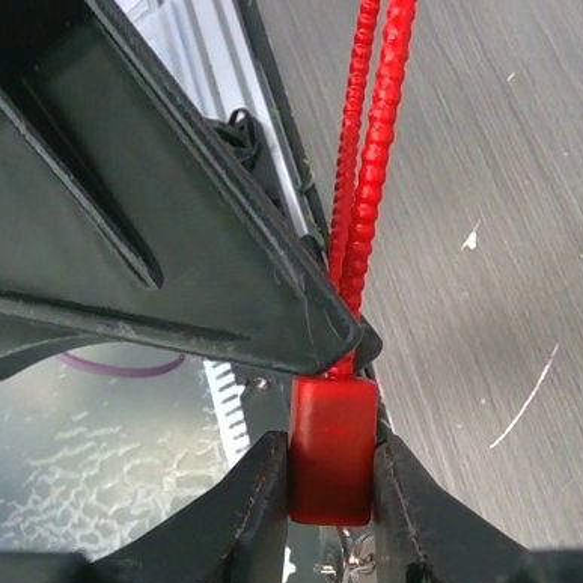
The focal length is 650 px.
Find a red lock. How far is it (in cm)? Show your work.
Location: (333, 402)
Edges: (328, 525), (336, 379)
Span in pixels = √((336 − 328)² + (525 − 379)²) = 146 px
True span ≈ 3.2 cm
Distance from the camera = focal length × true span / span in pixels = 650 × 3.2 / 146 = 14.2 cm
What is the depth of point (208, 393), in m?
0.542
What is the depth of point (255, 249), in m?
0.111
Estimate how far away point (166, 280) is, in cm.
11.2
